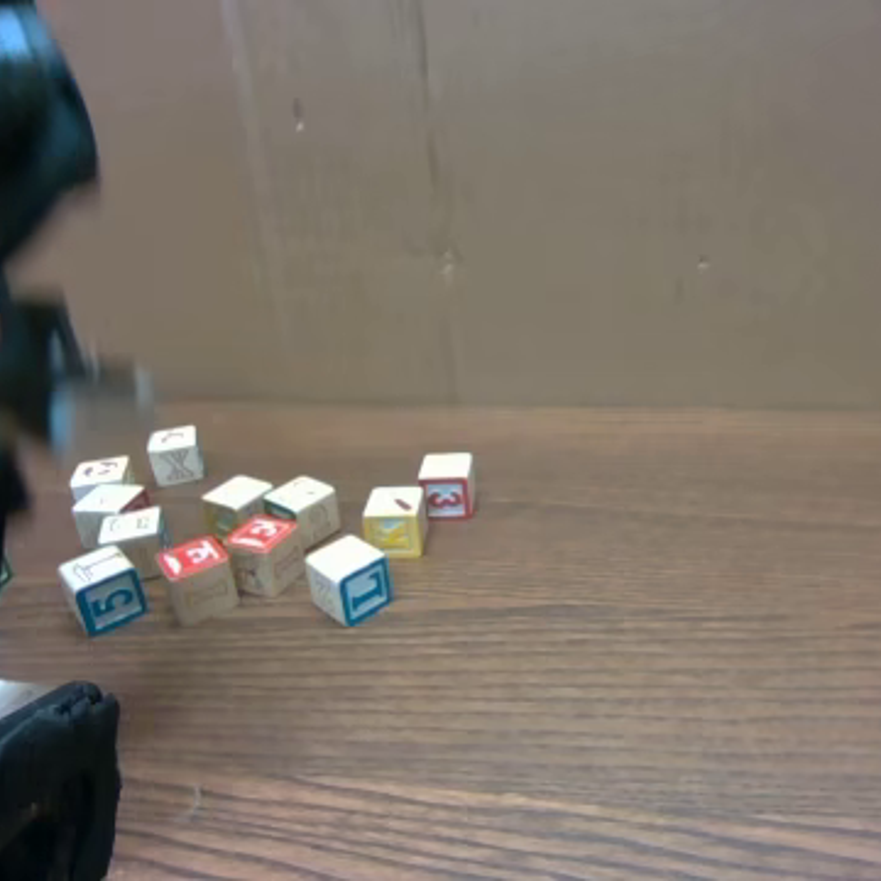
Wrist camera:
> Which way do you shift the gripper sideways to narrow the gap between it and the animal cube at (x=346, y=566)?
left
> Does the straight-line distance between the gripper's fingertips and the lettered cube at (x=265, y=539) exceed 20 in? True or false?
false
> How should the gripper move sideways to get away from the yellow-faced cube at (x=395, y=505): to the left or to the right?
right
